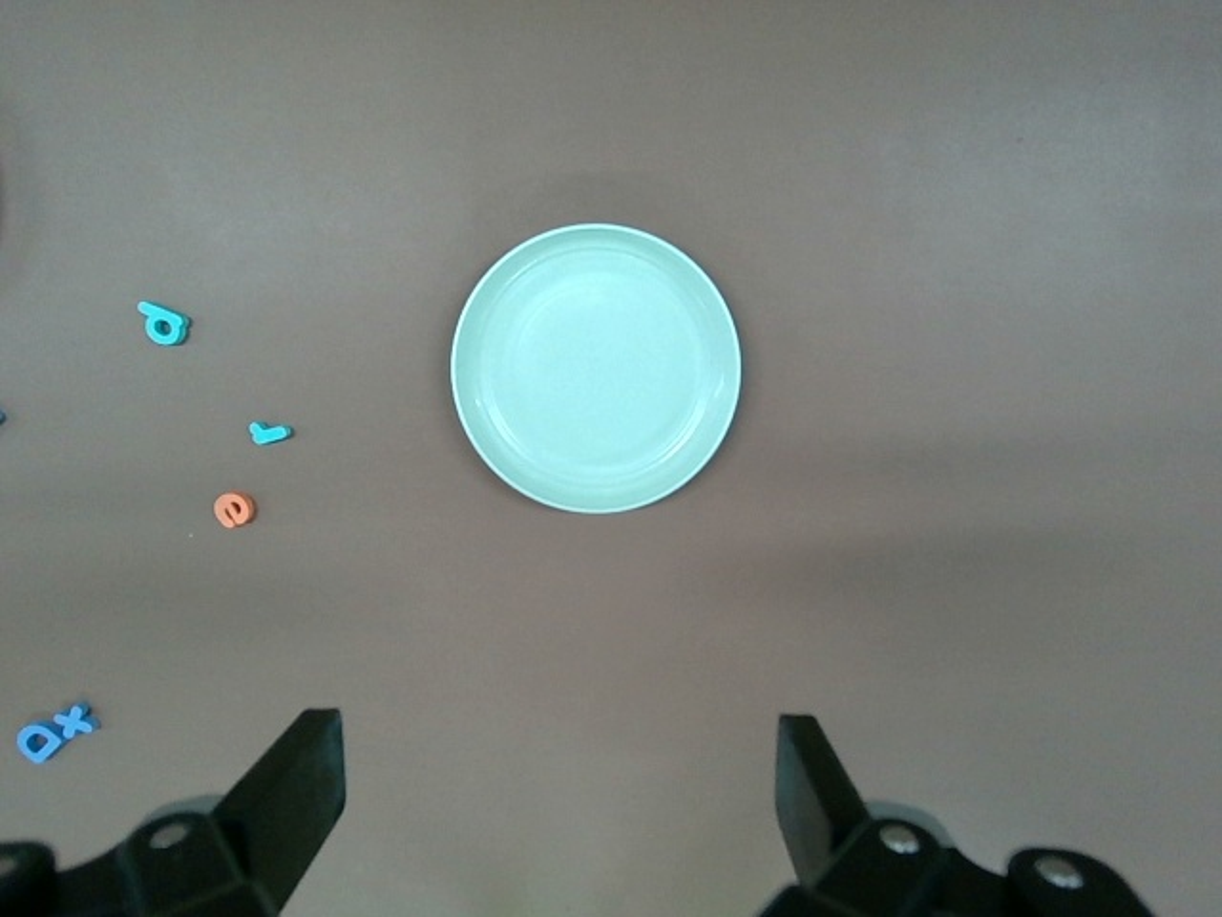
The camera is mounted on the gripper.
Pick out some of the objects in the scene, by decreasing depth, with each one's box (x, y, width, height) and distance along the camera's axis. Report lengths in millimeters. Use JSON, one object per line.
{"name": "blue plastic letter", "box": [17, 722, 46, 42], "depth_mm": 583}
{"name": "blue plastic letter", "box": [53, 703, 44, 38], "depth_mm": 578}
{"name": "blue plastic letter", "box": [248, 420, 46, 25], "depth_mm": 535}
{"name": "light turquoise plate", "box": [451, 224, 290, 290], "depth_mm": 528}
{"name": "blue plastic letter", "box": [137, 302, 54, 44], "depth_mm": 522}

